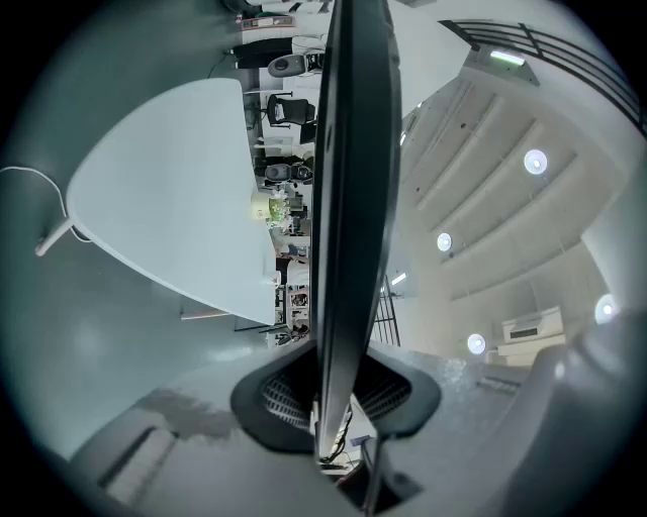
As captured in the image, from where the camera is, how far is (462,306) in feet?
12.66

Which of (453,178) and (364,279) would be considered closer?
(364,279)

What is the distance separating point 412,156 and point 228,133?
25.300ft

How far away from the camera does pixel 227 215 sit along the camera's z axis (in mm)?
376

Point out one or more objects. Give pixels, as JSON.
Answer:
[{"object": "computer monitor", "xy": [355, 182]}]

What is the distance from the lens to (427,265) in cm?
513.8

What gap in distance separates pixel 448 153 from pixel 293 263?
6.29m

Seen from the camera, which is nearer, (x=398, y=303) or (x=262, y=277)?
(x=262, y=277)

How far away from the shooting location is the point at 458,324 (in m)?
3.91

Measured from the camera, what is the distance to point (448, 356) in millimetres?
3898

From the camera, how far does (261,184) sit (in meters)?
3.04

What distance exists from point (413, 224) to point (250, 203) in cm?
660.4

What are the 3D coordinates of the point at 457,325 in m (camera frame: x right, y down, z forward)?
(4.286, 2.081, 3.938)

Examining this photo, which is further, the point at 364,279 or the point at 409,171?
the point at 409,171

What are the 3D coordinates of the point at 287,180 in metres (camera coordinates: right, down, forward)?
(-0.744, -1.534, 2.563)

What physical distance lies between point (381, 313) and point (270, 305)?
13.198 ft

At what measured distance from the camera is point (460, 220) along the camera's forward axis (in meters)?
4.09

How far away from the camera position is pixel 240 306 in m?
0.45
